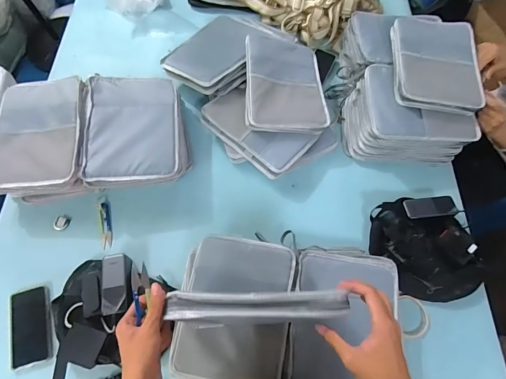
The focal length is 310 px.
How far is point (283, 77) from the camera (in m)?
0.854
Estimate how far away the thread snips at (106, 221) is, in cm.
80.0
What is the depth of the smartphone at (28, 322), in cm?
68.9
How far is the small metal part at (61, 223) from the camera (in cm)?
80.0
